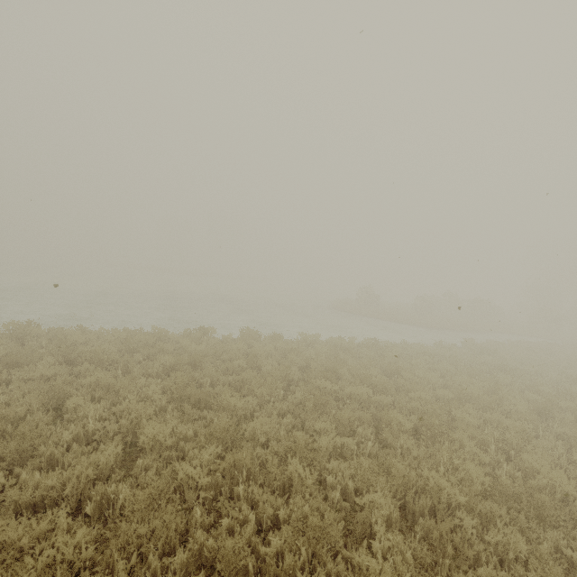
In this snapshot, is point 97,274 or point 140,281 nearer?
point 140,281

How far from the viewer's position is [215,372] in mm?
8367

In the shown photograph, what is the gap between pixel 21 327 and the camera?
9.51 metres

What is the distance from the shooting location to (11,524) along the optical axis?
3154mm

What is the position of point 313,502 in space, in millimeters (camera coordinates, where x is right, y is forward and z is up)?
(366, 4258, -3160)

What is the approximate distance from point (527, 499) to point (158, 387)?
7.70 m

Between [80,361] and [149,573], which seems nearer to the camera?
[149,573]

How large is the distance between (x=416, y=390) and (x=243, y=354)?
6.01m

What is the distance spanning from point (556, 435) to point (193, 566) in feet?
29.5

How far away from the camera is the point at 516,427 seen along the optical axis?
723cm

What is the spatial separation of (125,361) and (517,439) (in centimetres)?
1031

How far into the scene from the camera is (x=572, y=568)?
3.83 metres

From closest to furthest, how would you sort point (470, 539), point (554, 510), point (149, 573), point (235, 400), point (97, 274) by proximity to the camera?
point (149, 573) → point (470, 539) → point (554, 510) → point (235, 400) → point (97, 274)

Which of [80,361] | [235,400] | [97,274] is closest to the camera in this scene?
[235,400]

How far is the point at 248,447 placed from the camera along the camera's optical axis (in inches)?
213

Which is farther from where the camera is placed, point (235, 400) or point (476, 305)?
point (476, 305)

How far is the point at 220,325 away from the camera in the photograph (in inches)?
681

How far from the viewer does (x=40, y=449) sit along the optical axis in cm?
461

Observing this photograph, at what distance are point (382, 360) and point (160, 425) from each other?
8783 millimetres

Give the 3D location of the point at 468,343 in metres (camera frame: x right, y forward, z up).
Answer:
(10.80, 17.33, -3.28)

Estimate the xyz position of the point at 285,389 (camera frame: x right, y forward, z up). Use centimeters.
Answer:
(-10, 877, -308)

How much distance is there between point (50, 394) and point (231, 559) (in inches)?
219

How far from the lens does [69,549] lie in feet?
9.48
